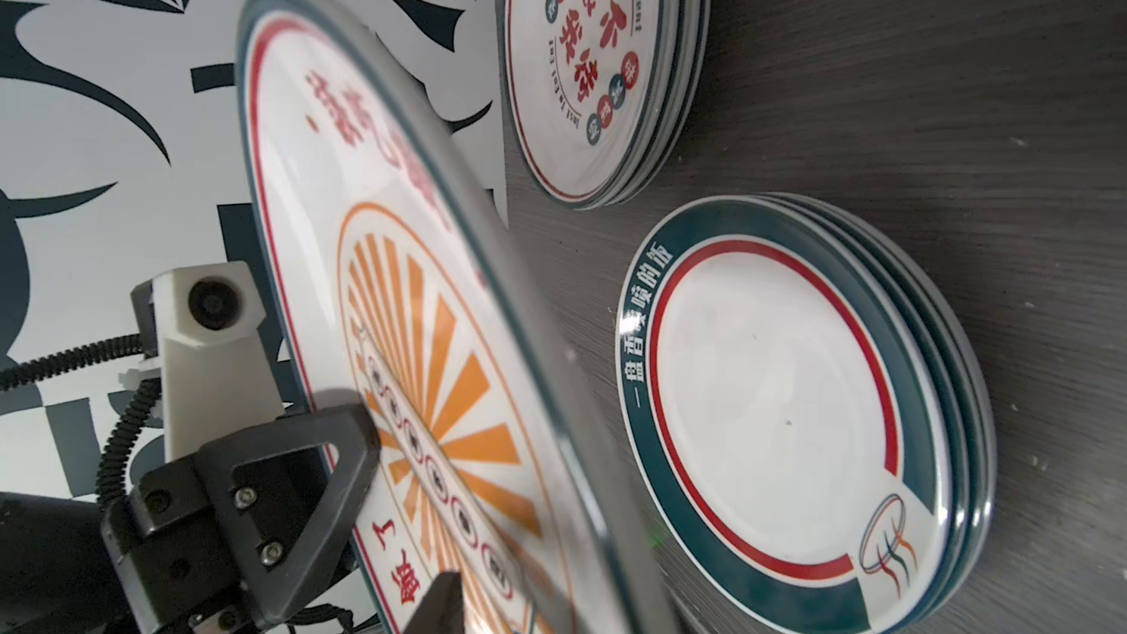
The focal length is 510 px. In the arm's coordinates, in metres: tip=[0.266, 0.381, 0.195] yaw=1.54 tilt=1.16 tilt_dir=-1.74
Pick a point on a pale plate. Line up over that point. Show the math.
Pale plate: at (780, 406)
Spot straight below the gripper: (1070, 400)
Offset right in the picture: about -0.077 m
Offset up in the picture: about -0.034 m
Picture right, in the arm's axes = (cos(yaw), sin(yaw)) = (cos(1.54), sin(1.54)) = (0.031, 1.000)
Picture up, in the arm's axes = (-sin(yaw), cos(yaw)) = (-1.000, 0.031)
Move = offset right * picture right + offset up * picture up = -0.077 * (0.031, 1.000) + (-0.034) * (-1.000, 0.031) = (0.032, -0.078) m
Target = tip + move = (0.266, 0.381) + (0.032, -0.078) = (0.298, 0.303) m
Distance to move = sqrt(0.032^2 + (-0.078)^2) = 0.084 m
Lined up to begin with (within 0.02 m)? 0.084 >= 0.02, so no
